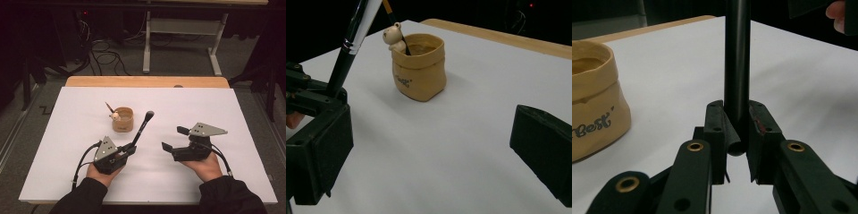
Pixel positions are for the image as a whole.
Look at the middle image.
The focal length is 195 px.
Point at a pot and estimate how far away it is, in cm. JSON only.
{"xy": [419, 74], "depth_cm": 26.2}
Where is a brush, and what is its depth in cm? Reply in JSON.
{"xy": [355, 40], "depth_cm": 13.7}
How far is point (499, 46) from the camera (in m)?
0.391
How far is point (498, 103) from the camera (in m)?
0.269
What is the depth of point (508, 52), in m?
0.368
